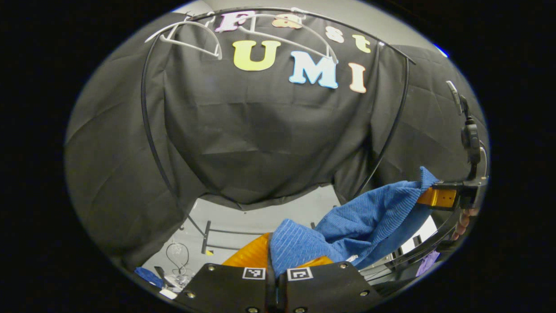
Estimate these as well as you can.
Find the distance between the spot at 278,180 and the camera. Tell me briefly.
It's roughly 110.4 cm from the lens.

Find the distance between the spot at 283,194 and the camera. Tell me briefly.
It's roughly 118.3 cm from the lens.

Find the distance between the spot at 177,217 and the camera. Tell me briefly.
It's roughly 79.8 cm from the lens.

